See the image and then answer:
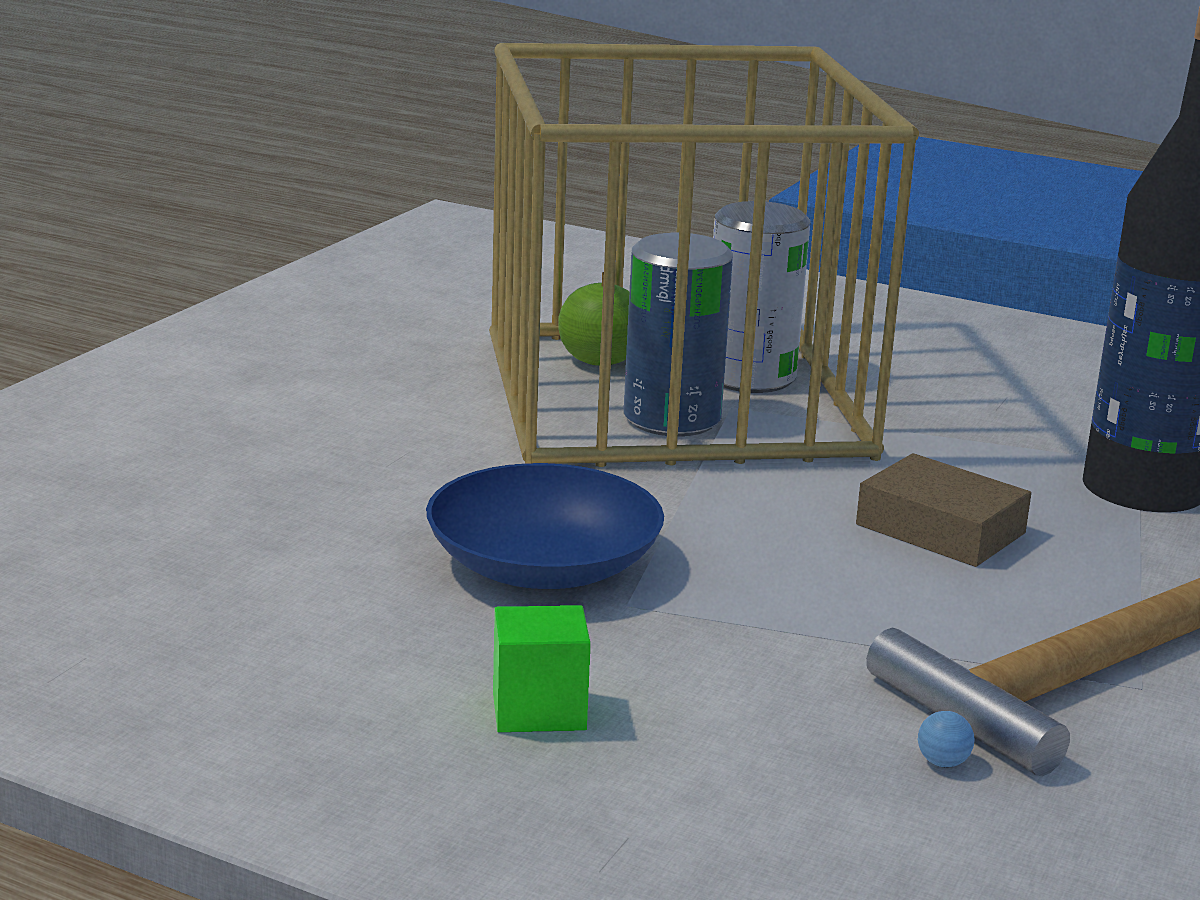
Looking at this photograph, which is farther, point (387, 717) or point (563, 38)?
point (563, 38)

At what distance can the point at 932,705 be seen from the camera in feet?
3.016

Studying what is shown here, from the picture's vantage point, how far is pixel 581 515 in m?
1.097

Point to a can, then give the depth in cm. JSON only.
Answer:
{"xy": [772, 293], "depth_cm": 128.0}

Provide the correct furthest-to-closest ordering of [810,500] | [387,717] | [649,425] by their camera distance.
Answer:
[649,425] > [810,500] > [387,717]

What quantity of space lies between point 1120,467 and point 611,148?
0.371 m

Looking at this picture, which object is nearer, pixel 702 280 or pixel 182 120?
pixel 702 280

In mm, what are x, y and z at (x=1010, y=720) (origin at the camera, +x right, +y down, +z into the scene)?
(194, 128, 883)

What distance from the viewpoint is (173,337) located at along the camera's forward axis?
1367 mm

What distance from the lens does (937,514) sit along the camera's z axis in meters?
1.084

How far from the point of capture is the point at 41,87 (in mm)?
4683

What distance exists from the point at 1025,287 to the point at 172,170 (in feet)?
6.727

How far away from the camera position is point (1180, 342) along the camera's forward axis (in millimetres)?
1114

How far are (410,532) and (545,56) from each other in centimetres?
39.5

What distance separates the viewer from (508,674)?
0.884m

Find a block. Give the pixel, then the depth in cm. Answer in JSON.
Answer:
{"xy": [541, 668], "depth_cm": 88.5}

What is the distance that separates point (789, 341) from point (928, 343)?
16.7cm

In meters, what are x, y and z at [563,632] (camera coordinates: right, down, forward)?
(-0.017, 0.087, 0.889)

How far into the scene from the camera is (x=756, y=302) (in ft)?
3.796
